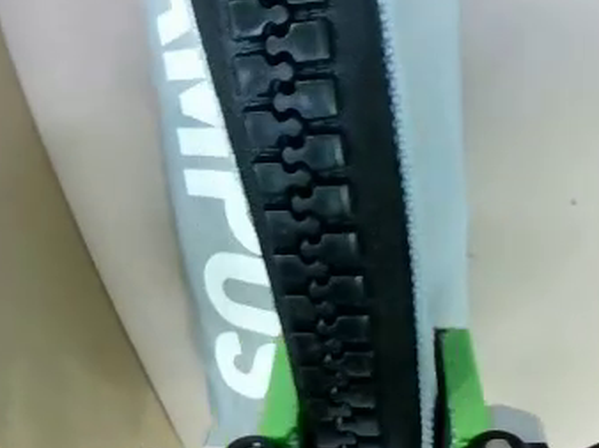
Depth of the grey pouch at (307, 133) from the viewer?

The grey pouch at (307, 133) sits about 0.087 m away.

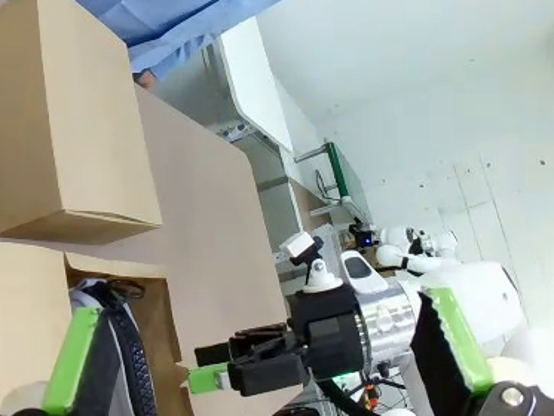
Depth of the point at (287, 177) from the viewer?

The point at (287, 177) sits about 2.176 m away.

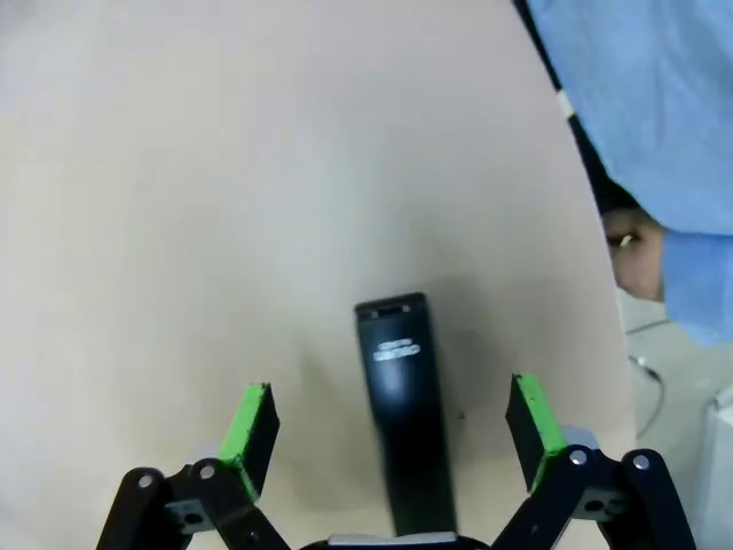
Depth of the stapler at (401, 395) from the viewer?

The stapler at (401, 395) sits about 0.155 m away.

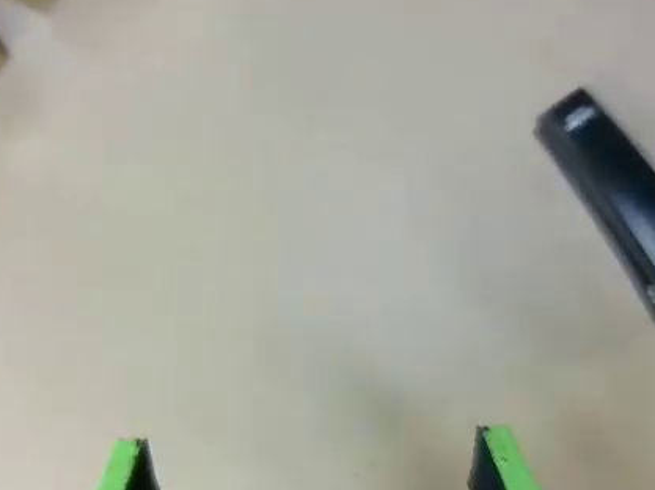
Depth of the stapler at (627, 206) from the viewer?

The stapler at (627, 206) sits about 0.224 m away.

